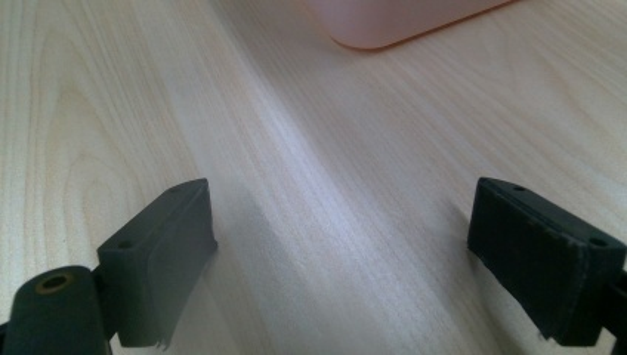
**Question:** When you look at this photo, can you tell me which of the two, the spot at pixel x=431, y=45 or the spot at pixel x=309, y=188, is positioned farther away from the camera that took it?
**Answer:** The spot at pixel x=431, y=45

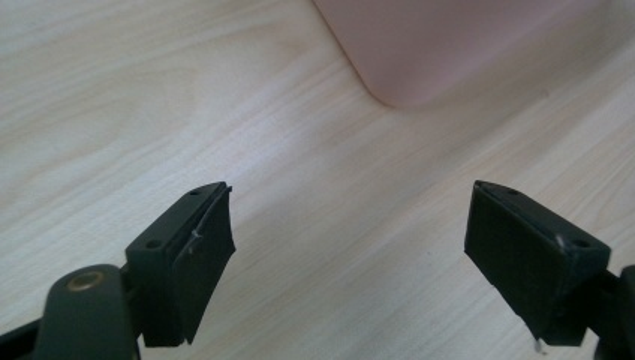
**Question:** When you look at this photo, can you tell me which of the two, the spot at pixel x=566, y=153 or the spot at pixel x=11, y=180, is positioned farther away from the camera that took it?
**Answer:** The spot at pixel x=566, y=153

